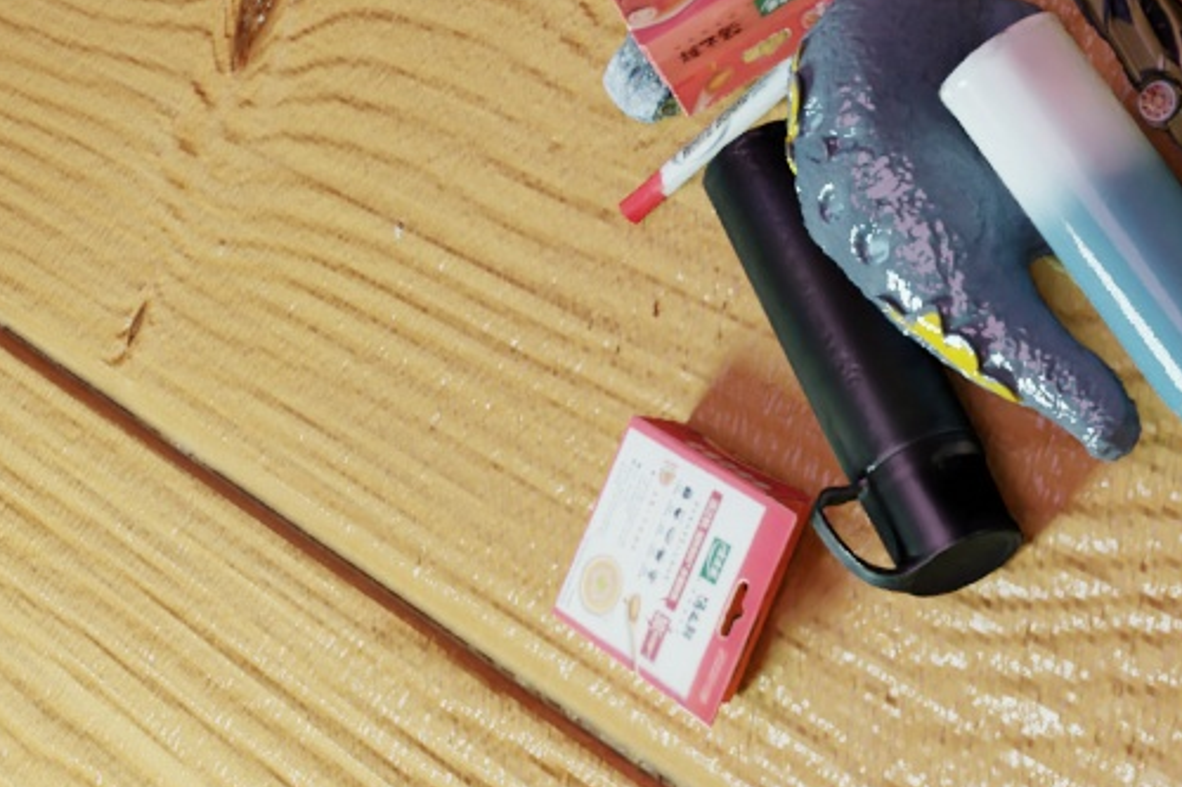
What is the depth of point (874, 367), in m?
1.010
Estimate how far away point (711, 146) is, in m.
1.165
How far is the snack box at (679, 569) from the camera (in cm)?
109.1
